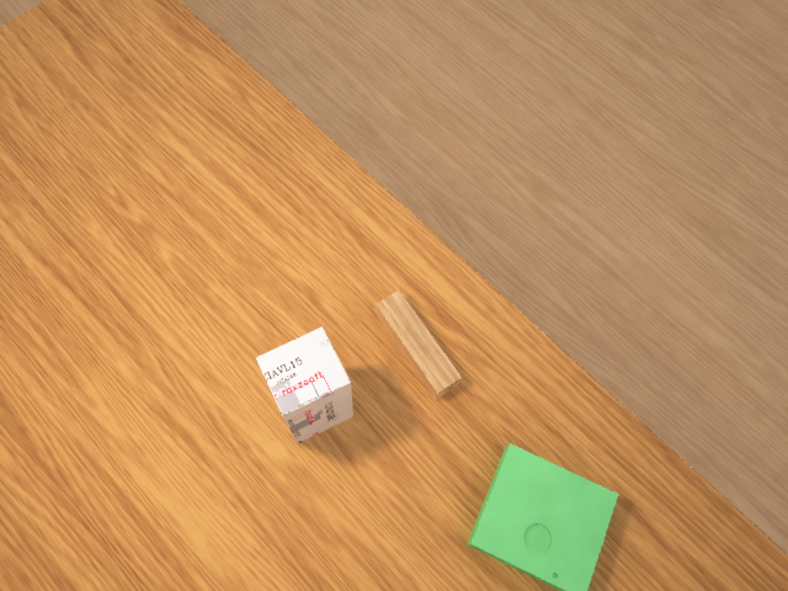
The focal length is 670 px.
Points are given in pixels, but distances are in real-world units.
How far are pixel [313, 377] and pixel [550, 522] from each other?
28.0 cm

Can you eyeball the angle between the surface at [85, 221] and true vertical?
90°

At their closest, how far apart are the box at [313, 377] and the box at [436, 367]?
7.8 cm

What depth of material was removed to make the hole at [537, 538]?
0.4 cm

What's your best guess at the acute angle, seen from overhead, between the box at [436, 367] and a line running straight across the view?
56°

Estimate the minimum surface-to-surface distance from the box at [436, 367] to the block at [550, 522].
8.2 cm

